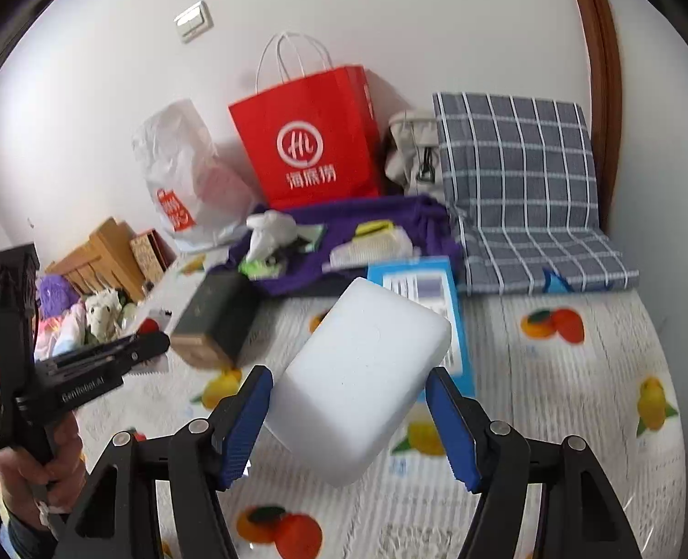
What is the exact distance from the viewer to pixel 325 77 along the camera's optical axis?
36.3 centimetres

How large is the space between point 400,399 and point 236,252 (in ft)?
1.43

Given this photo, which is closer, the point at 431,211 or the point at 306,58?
the point at 431,211

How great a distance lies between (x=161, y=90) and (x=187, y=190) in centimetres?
35.6

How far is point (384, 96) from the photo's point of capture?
0.46 metres

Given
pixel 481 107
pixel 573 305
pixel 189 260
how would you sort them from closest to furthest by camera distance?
pixel 573 305 < pixel 481 107 < pixel 189 260

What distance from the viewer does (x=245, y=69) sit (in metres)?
0.44

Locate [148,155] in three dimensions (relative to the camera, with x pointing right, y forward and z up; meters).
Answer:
(-0.371, 0.407, 0.244)

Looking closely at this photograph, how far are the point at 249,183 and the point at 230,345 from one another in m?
0.42

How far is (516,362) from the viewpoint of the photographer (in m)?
0.23

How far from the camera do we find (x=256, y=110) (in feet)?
1.37

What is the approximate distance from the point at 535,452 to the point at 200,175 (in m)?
0.57

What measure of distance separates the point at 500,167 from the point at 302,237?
13.06 inches

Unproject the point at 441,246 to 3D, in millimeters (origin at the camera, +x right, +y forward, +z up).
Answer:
(122, 340, 42)

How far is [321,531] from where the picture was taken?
6.32 inches

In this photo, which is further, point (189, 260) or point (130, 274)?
point (130, 274)

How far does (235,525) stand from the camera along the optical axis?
0.558 ft

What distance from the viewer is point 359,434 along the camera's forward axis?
0.09 m

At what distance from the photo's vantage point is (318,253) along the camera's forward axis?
1.462ft

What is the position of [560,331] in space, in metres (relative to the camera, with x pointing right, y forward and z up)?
(0.235, 0.237, -0.052)

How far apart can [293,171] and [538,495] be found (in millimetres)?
568

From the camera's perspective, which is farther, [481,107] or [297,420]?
[481,107]

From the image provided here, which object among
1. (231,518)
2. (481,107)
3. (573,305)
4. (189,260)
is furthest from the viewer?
(189,260)
